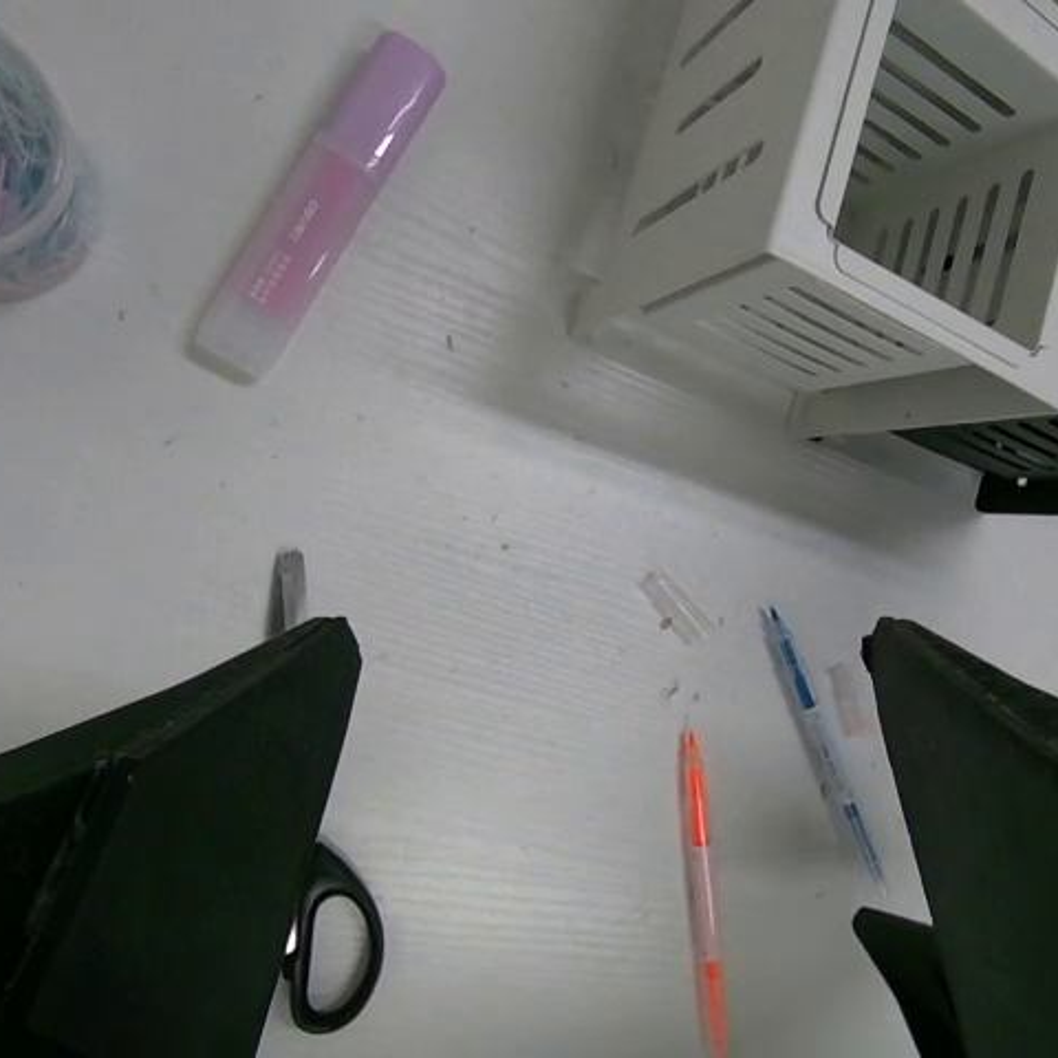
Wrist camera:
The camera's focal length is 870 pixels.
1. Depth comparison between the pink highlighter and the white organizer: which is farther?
the white organizer
